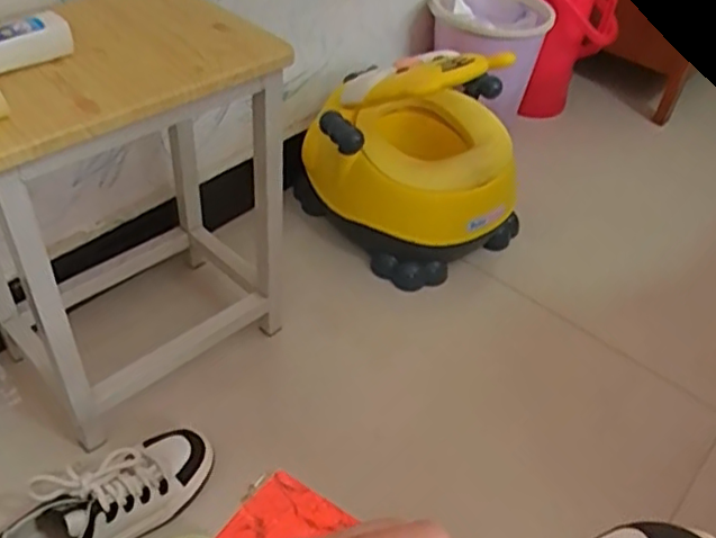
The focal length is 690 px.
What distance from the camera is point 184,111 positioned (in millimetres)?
662

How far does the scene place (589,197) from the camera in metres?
1.292

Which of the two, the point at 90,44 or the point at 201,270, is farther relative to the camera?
the point at 201,270

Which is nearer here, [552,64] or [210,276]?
[210,276]

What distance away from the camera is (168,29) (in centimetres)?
69.9

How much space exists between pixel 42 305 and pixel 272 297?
0.339 m

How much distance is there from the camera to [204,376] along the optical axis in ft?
3.125

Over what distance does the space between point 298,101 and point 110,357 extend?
513 millimetres

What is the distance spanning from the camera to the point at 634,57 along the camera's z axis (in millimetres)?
1508

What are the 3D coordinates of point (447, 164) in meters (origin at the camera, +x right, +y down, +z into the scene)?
(0.133, -0.154, 1.020)

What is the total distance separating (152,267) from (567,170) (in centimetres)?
79.1

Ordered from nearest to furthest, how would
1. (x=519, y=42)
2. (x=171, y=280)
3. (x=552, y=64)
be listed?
(x=171, y=280), (x=519, y=42), (x=552, y=64)

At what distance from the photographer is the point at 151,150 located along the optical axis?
970mm

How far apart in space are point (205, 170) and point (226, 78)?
426 mm

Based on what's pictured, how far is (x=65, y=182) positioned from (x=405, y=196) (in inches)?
19.00

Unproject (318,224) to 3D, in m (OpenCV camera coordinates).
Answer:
(-0.069, -0.078, 1.201)

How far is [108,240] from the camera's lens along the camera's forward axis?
984mm

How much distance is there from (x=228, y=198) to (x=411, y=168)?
314mm

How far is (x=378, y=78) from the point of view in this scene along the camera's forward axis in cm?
102.7

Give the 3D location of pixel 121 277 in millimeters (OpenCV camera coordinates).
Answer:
(-345, 12, 1004)

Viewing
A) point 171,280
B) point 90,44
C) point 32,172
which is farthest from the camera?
point 171,280

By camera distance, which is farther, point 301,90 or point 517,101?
point 517,101

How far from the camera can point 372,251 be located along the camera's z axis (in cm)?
116.0
